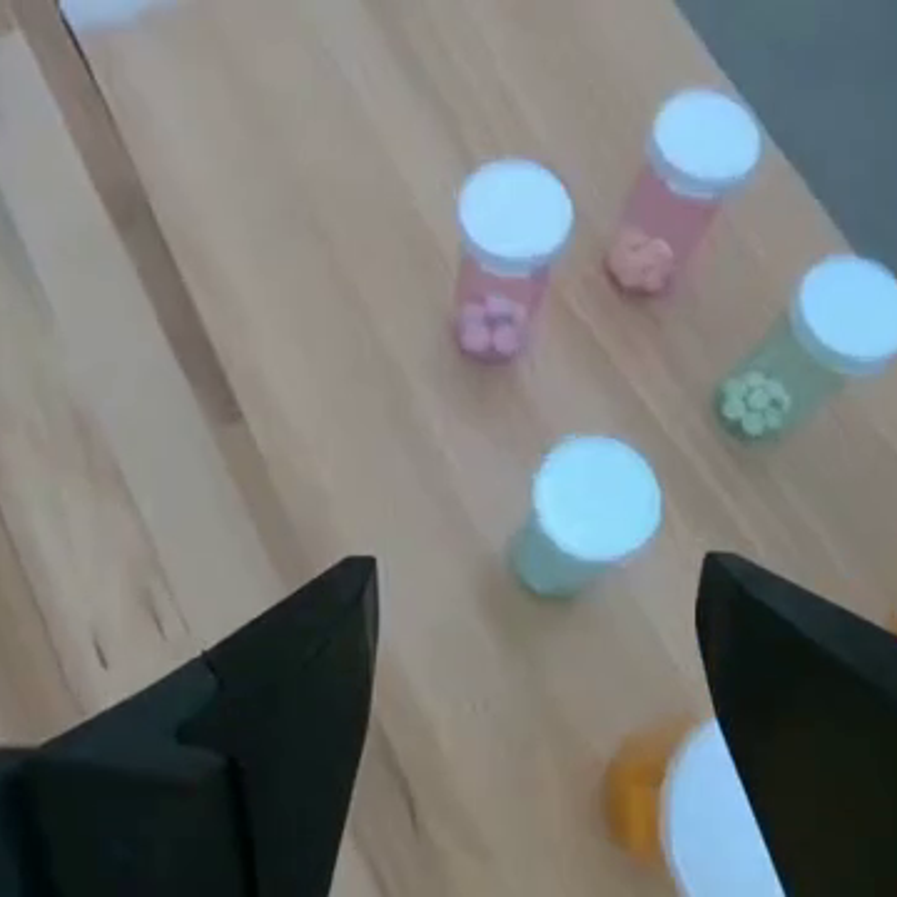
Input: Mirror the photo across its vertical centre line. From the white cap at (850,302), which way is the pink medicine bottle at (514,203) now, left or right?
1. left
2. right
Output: 2. right
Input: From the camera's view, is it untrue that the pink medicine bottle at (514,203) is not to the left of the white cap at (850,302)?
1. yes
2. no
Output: 1. yes
